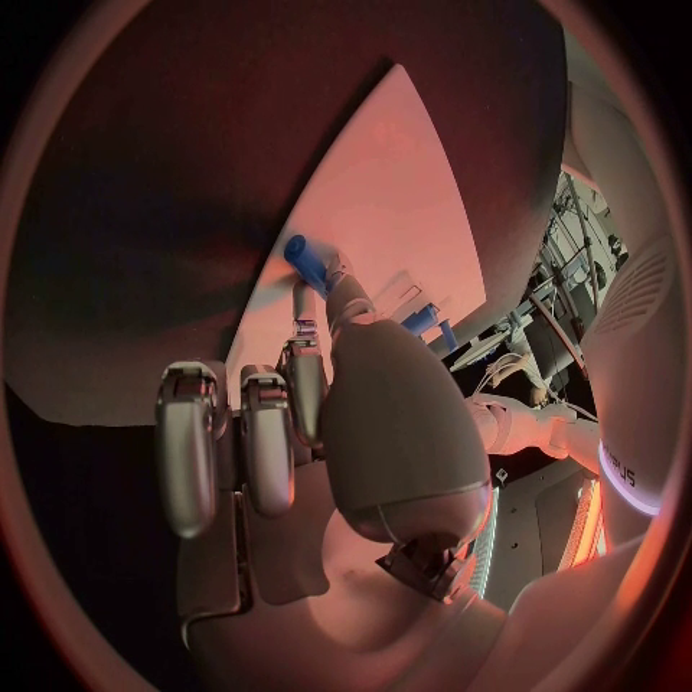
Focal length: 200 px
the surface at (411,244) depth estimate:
13.7 cm
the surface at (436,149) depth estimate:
8.0 cm
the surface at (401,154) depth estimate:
8.0 cm
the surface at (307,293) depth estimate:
12.4 cm
